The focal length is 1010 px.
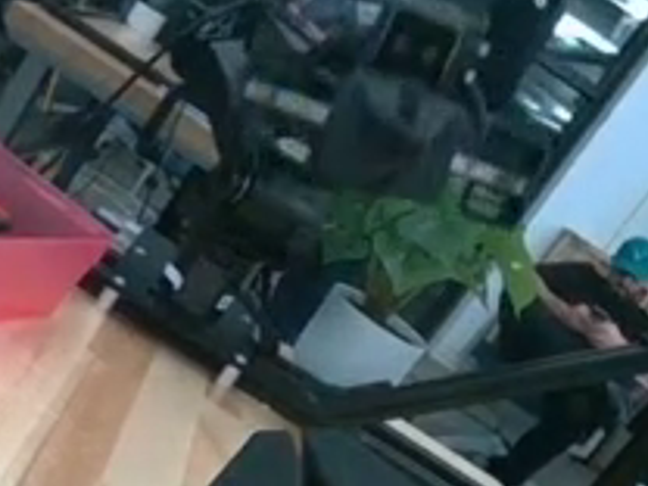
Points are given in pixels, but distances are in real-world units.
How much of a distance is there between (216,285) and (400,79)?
0.242 m

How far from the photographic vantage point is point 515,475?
874 millimetres

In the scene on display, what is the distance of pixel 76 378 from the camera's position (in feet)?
1.970

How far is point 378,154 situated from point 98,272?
274 mm

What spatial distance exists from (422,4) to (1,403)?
33.9 cm

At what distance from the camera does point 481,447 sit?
87.6 cm

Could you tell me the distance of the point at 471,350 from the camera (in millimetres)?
840

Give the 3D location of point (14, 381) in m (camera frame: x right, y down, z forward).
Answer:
(-0.174, 0.077, 0.547)

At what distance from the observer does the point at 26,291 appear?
60.2 centimetres

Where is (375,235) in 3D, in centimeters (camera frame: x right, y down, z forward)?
(3.7, -0.5, 78.8)

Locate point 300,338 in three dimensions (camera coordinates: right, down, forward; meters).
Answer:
(-0.022, 0.080, 0.843)

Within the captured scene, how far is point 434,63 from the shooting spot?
0.619m

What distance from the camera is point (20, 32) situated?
6.308 feet

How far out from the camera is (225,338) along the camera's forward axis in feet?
2.505

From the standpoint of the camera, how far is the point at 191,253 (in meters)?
0.770

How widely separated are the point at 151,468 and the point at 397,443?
30.2cm
